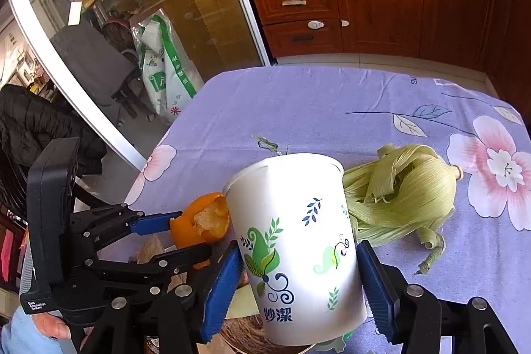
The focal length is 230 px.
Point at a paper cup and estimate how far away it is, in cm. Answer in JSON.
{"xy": [287, 207], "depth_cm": 9.7}
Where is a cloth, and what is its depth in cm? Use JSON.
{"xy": [302, 106], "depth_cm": 31.1}
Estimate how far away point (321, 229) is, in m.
0.097
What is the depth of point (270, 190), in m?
0.098
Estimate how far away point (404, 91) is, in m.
0.294
